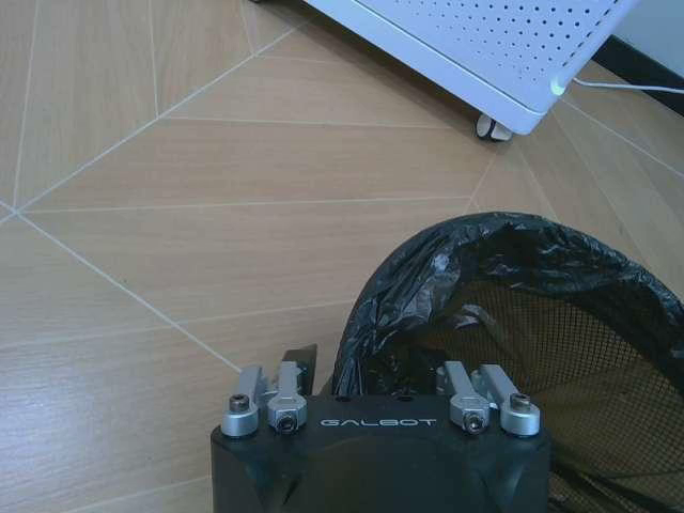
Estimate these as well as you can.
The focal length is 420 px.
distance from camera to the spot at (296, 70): 65.7 centimetres
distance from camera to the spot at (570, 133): 78.8 centimetres
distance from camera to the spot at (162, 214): 46.8 centimetres
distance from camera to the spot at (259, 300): 45.0 centimetres
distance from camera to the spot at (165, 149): 51.3 centimetres
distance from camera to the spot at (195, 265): 44.9 centimetres
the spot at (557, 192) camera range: 68.7 centimetres
